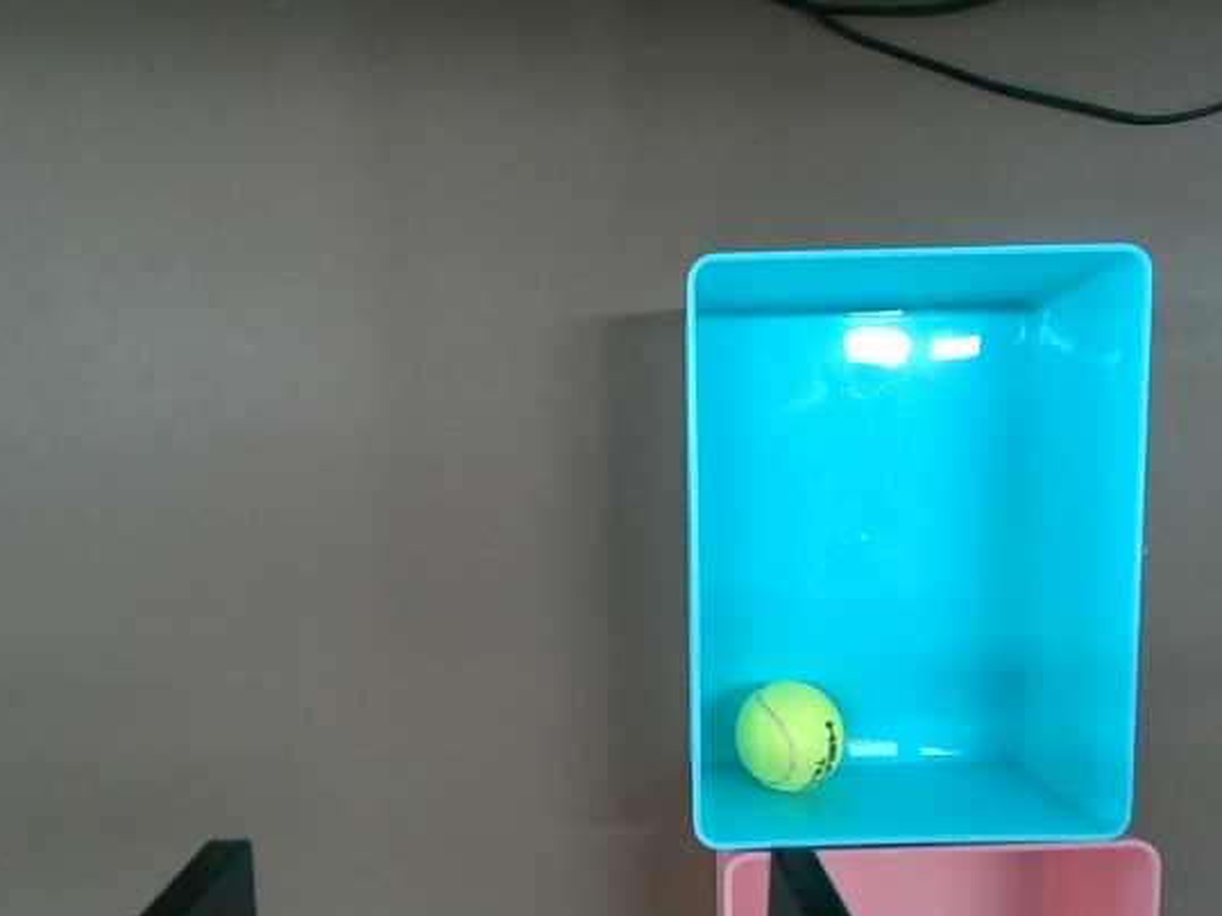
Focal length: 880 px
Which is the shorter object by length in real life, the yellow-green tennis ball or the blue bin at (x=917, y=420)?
the yellow-green tennis ball

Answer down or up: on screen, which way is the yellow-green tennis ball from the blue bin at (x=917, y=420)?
down

